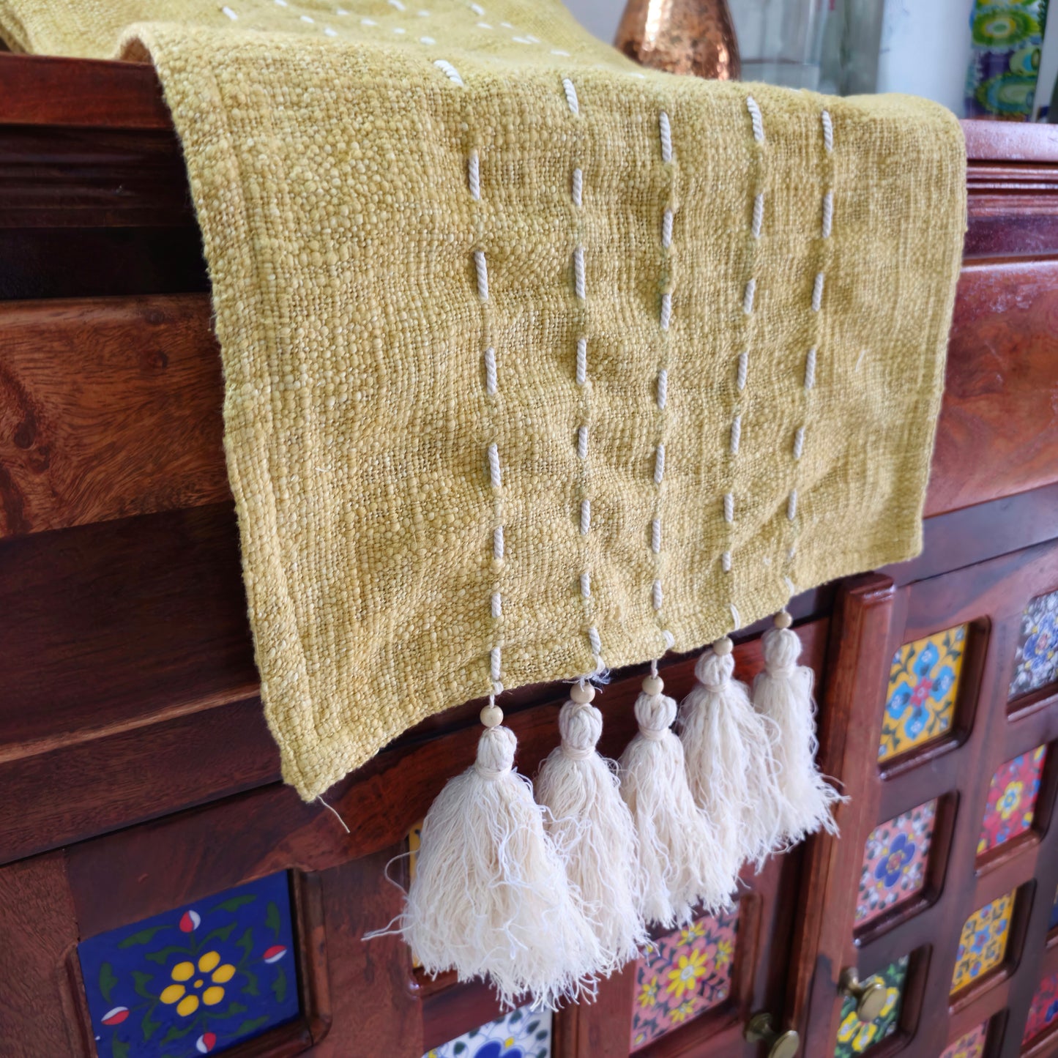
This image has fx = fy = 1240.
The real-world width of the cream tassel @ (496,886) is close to five centimetres.
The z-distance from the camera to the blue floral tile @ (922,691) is fifty-one centimetres.
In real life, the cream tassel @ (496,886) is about nine centimetres long.
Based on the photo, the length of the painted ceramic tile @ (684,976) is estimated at seven centimetres.
